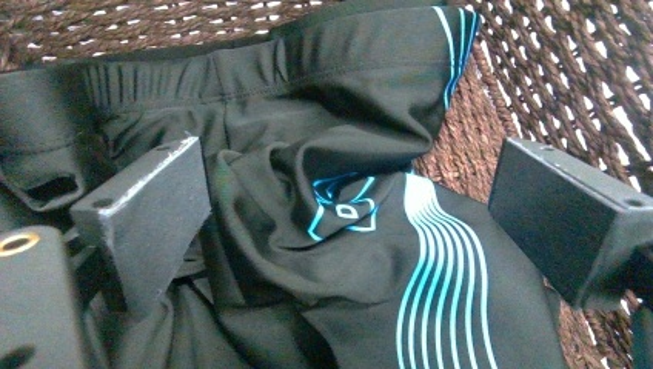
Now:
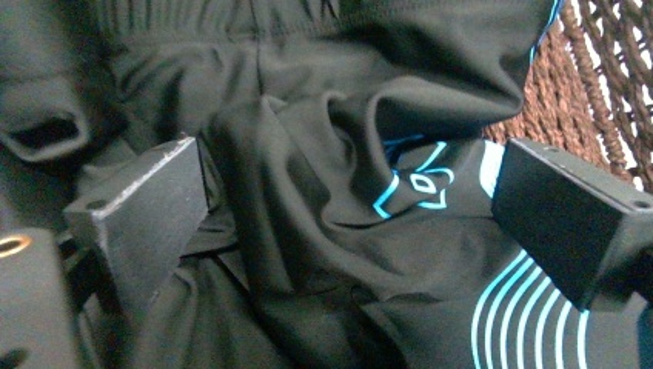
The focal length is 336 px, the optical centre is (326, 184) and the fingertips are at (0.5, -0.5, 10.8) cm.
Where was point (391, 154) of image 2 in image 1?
[334, 188]
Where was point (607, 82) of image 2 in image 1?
[518, 118]
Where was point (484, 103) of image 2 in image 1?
[399, 145]
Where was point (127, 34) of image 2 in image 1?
[117, 104]
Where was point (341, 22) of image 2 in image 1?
[289, 85]
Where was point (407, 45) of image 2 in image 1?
[339, 101]
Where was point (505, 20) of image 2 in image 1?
[413, 79]
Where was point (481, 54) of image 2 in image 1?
[395, 106]
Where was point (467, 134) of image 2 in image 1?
[390, 169]
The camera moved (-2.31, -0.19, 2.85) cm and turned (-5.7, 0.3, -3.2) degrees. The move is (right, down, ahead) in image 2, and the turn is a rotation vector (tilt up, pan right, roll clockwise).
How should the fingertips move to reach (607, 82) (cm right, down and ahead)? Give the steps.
In image 1: (518, 118)
Lens distortion: small
Corrected for the turn = (518, 118) rotated by (5.7, -0.3, 3.2) degrees = (525, 94)
Disparity in x = 525 - 607 = -82 px
Pixels from centre = 525 - 326 = 199 px
Depth = (focal length · move right - pixels from centre · move ahead) / disparity = (336 · (-2.31) - 199 · 2.85) / (-82) = (-776.16 - 567.15) / (-82) = -1343.31 / (-82) = 16.4 cm
Right of the camera ≈ 13.9 cm
Down from the camera ≈ -5.1 cm
From the fingertips = (right, down, depth) - fingertips = (13.9, -5.1, 16.4) - (0.5, -0.5, 10.8) = (13.4, -4.6, 5.6) cm
If I closed now, would that point be between the fingertips? no
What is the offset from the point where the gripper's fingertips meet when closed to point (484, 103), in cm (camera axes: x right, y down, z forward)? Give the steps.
In image 1: (399, 145)
Lens distortion: small
Corrected for the turn = (399, 145) rotated by (5.7, -0.3, 3.2) degrees = (401, 115)
Disparity in x = 401 - 484 = -83 px
Pixels from centre = 401 - 326 = 75 px
Depth = (focal length · move right - pixels from centre · move ahead) / disparity = (336 · (-2.31) - 75 · 2.85) / (-83) = (-776.16 - 213.75) / (-83) = -989.91 / (-83) = 11.9 cm
Right of the camera = (x - centre x) · depth / focal length = (484 - 326) · 11.9 / 336 = 5.6 cm
Down from the camera = (y - centre y) · depth / focal length = (103 - 184) · 11.9 / 336 = -2.9 cm
From the fingertips = (right, down, depth) - fingertips = (5.6, -2.9, 11.9) - (0.5, -0.5, 10.8) = (5.1, -2.4, 1.1) cm
If I closed now, would that point be between the fingertips? no
